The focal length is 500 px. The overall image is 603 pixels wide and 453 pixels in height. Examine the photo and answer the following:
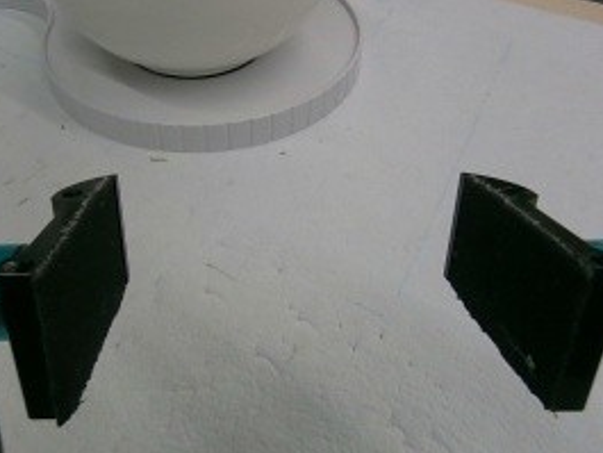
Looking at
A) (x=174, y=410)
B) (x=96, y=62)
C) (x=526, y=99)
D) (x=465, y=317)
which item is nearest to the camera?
(x=174, y=410)

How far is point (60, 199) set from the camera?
9.4cm

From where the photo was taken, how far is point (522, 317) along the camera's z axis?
93mm

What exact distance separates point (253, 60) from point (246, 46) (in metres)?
0.04

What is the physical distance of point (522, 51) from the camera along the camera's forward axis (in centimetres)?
28.6

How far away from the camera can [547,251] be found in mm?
86

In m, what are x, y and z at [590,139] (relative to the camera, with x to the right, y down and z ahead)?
(0.130, -0.039, 0.240)

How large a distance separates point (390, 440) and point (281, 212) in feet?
0.30

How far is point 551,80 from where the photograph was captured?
0.27 metres

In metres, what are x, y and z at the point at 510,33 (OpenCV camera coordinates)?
(0.118, -0.110, 0.297)

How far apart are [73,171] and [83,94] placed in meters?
0.04

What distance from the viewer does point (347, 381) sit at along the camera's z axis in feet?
0.51

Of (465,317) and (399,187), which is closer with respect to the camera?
(465,317)

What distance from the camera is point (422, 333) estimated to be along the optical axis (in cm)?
16.9

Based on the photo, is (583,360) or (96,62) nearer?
(583,360)

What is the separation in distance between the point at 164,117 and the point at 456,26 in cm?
18.6

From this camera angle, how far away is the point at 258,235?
18.9 centimetres

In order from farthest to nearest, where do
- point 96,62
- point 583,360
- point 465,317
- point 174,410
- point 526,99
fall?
point 526,99 > point 96,62 > point 465,317 > point 174,410 > point 583,360

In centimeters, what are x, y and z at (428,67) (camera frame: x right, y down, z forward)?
(6.6, -8.4, 27.0)

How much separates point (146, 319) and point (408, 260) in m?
0.10

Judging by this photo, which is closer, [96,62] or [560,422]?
[560,422]

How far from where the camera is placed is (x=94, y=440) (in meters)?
0.14

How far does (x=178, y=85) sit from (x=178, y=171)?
1.80 inches
